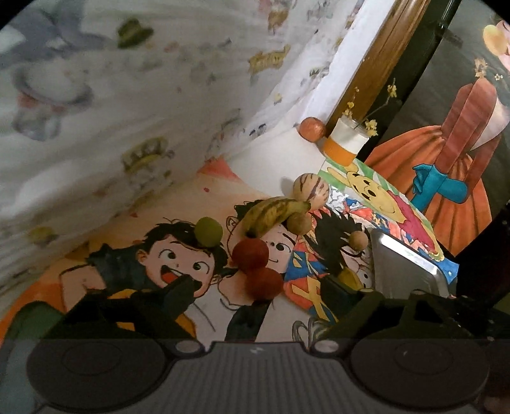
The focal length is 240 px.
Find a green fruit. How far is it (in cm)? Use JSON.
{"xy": [209, 230], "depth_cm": 20.7}
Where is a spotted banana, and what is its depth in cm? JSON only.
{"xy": [273, 215], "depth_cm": 24.6}
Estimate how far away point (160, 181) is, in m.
0.170
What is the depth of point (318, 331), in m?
0.192
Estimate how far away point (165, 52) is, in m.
0.090
